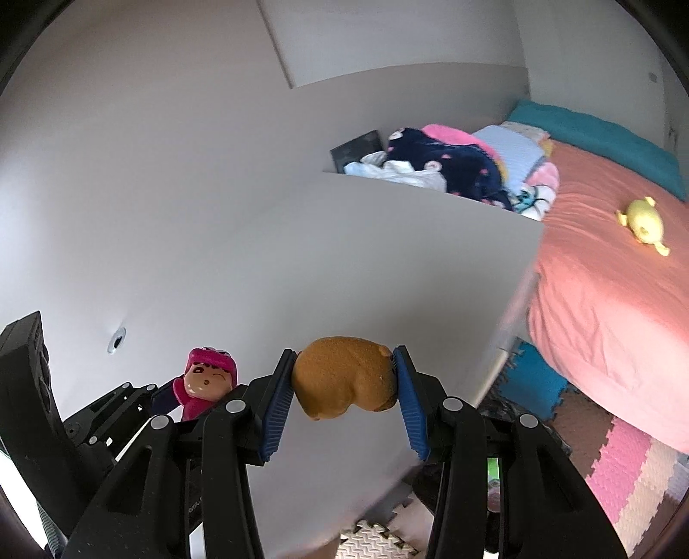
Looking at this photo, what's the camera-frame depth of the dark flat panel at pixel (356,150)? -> 61.9 cm
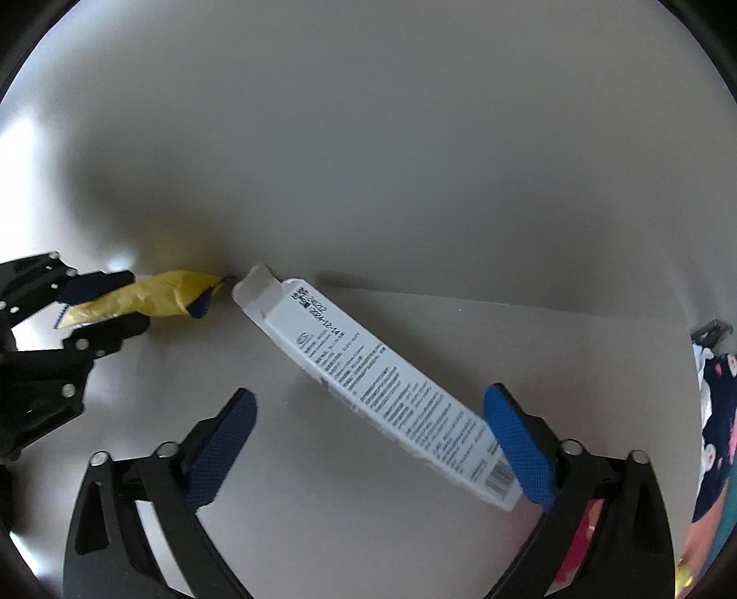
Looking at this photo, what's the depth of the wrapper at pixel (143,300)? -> 12.0 cm
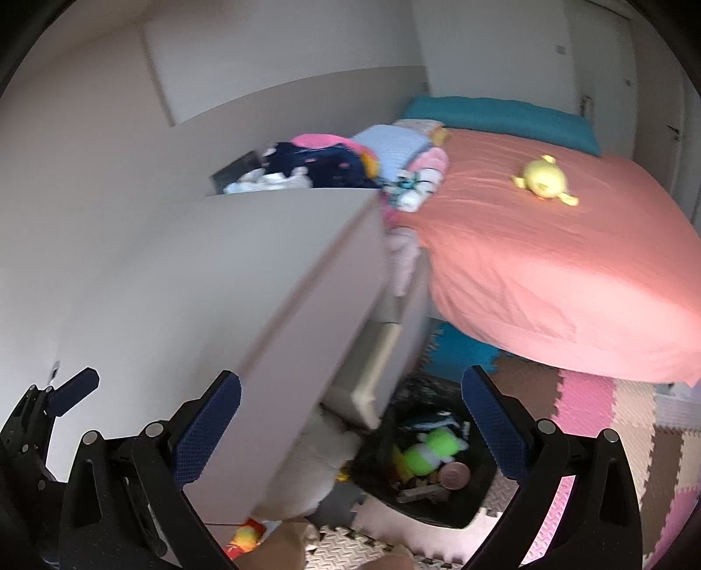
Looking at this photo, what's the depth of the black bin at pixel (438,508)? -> 53.1 cm
